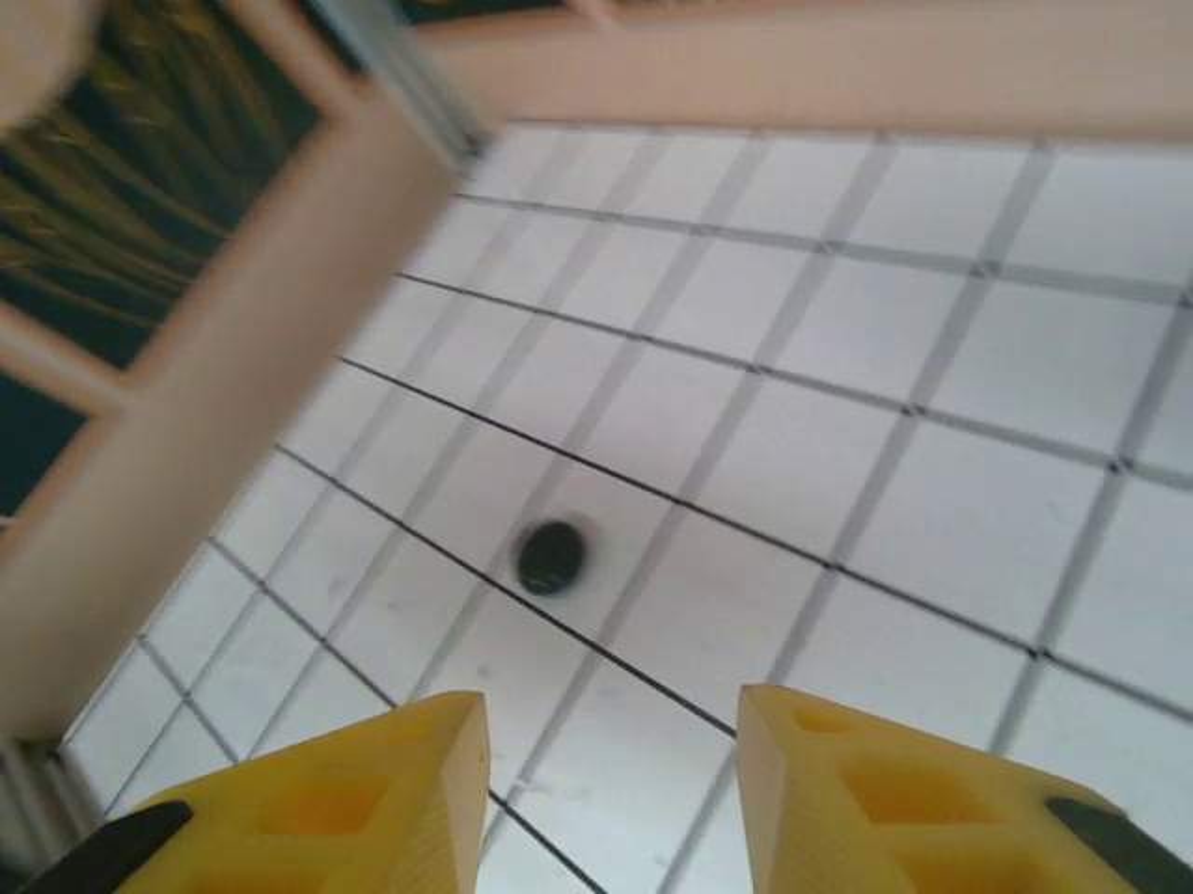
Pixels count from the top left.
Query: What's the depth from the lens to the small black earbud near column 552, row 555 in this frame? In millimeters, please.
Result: About 454 mm.
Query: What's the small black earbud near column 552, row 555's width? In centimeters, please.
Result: About 4.8 cm.
